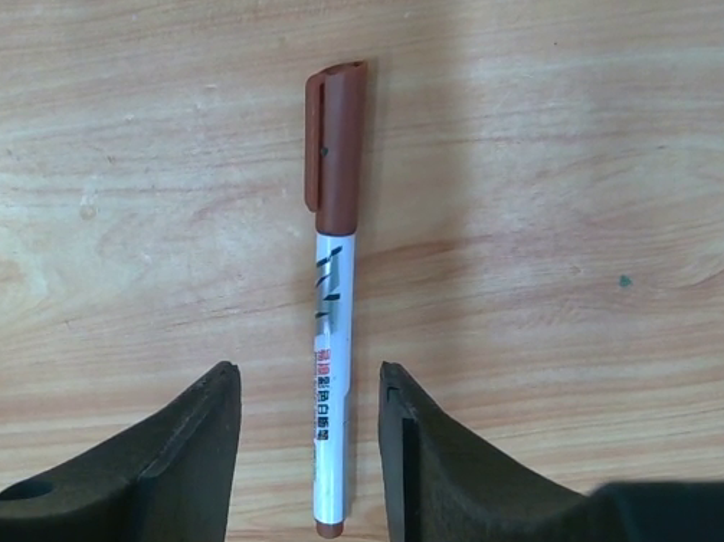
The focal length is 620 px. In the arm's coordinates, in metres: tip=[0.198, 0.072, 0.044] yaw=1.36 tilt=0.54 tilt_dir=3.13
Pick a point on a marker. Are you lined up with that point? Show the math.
Marker: at (337, 84)
Going straight down, the gripper lands at: (322, 341)
Error right in the image ≈ 0.004 m
Error up in the image ≈ 0.066 m
Image right, in the arm's axes = (cos(yaw), sin(yaw)) = (cos(1.36), sin(1.36)) = (0.209, 0.978)
Image up, in the arm's axes = (-sin(yaw), cos(yaw)) = (-0.978, 0.209)
Move = error right × image right + error up × image up = 0.004 × (0.209, 0.978) + 0.066 × (-0.978, 0.209) = (-0.064, 0.018) m
Target = tip + move = (0.198, 0.072) + (-0.064, 0.018) = (0.134, 0.090) m
Distance to move = √((-0.064)² + 0.018²) = 0.066 m
Lined up (within 0.02 m)? 0.066 ≥ 0.02, so no
